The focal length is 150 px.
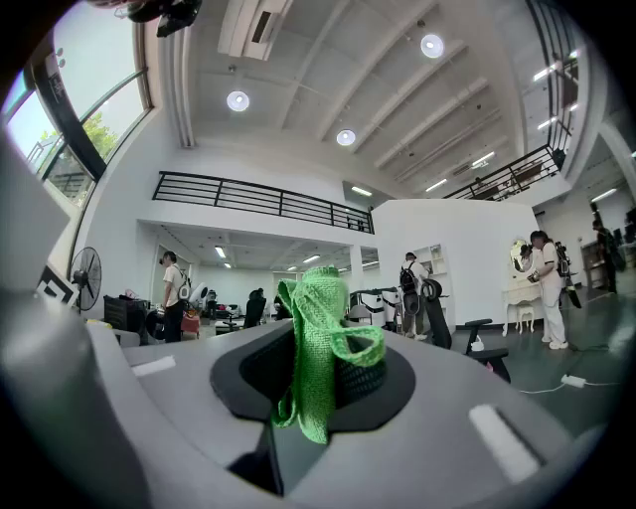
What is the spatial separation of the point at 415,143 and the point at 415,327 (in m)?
6.283

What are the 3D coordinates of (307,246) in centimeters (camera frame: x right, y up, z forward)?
(-31.3, 7.7, 489.6)

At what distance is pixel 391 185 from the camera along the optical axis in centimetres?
624.6

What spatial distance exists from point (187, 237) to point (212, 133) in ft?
10.552

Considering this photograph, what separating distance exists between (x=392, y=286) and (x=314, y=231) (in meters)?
2.577

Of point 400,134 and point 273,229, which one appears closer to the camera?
point 273,229

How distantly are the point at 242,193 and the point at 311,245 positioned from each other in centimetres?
252.8

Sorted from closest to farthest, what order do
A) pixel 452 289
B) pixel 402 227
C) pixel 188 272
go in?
pixel 452 289
pixel 402 227
pixel 188 272

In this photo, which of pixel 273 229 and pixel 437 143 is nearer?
pixel 273 229

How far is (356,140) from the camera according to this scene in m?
4.887

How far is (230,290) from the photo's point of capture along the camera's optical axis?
6.726 metres

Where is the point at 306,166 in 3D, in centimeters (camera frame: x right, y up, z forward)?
(-33.5, 261.7, 443.4)

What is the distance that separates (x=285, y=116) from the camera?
3679 mm

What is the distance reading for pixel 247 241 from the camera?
400.1 centimetres

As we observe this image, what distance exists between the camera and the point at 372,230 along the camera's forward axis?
15.985 ft

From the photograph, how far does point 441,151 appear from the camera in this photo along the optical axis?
434.5 cm

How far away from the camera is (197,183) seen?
9.215 feet

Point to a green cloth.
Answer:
[305,370]
